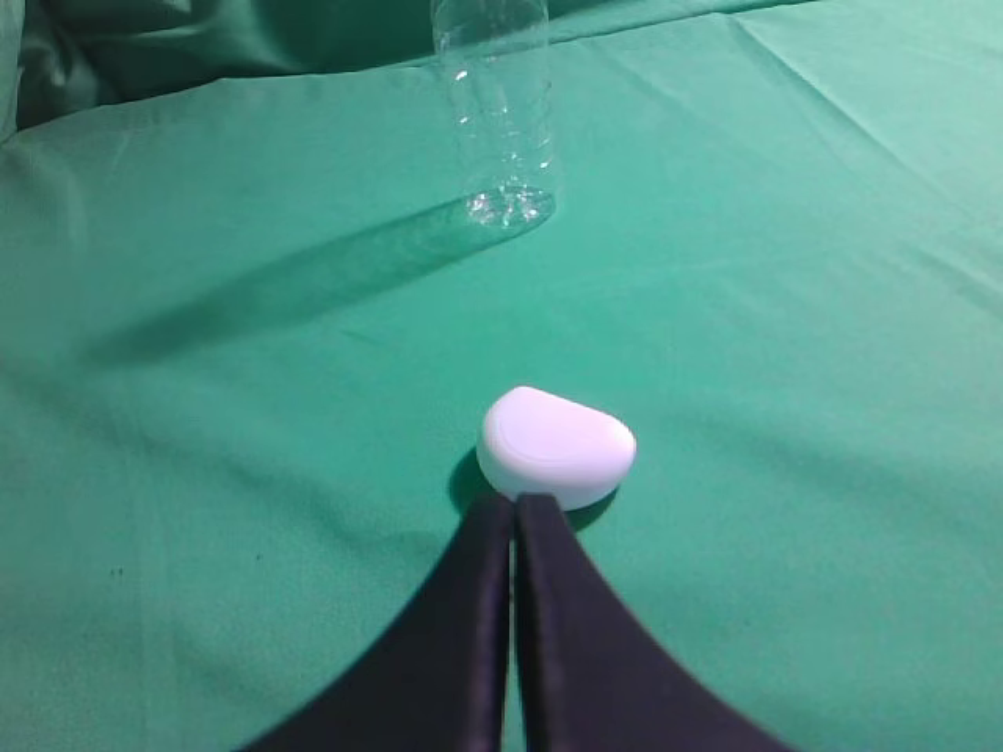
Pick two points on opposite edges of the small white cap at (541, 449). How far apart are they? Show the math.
Physical size ≈ 5.3 cm
Edges: (481, 428), (623, 478)
Apparent size = √((623 − 481)² + (478 − 428)²) = 151 px
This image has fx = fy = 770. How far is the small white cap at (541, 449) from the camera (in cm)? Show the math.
Depth = focal length × physical size ÷ apparent size = 770 × 5.3 ÷ 151 = 27.0 cm
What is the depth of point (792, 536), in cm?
26.4
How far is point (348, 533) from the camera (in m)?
0.287
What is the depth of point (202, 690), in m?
0.252
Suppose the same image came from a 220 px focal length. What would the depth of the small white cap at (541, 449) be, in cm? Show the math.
Depth = focal length × physical size ÷ apparent size = 220 × 5.3 ÷ 151 = 7.7 cm
